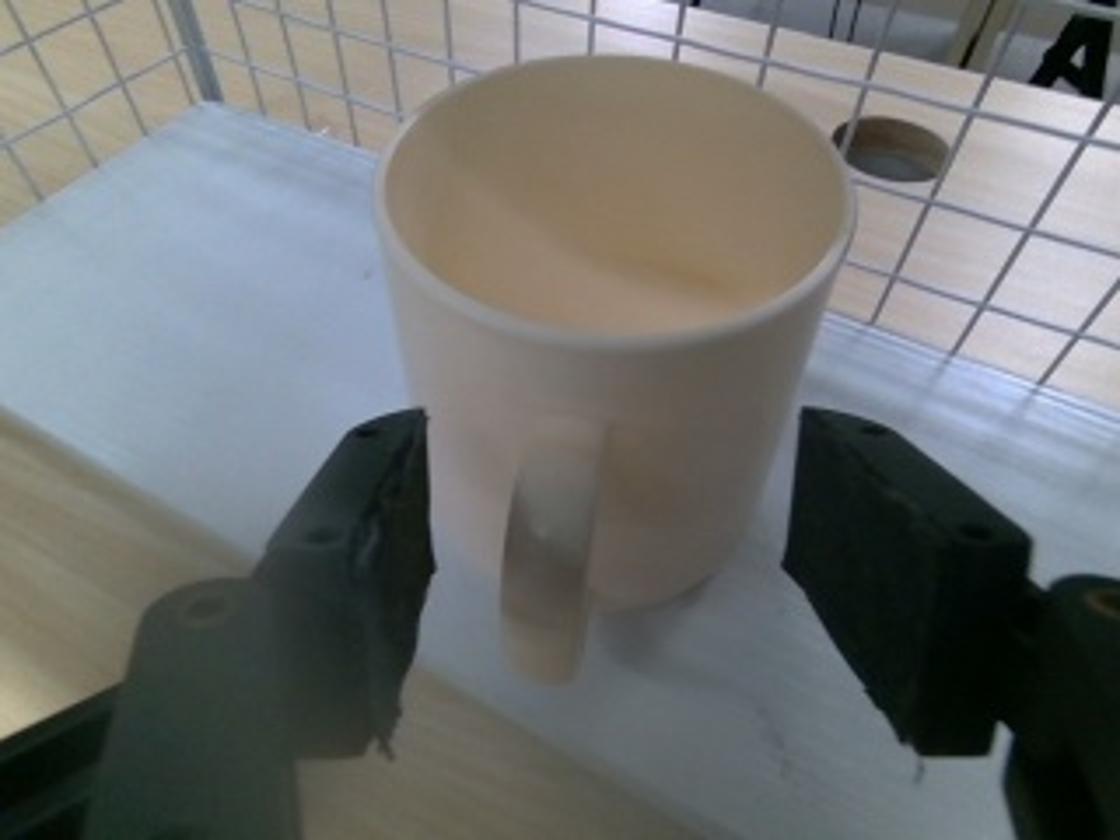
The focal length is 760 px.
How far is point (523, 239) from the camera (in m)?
0.177
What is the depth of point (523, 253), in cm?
17.9
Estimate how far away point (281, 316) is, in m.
0.239
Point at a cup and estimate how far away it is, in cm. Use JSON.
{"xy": [614, 201], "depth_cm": 17.5}
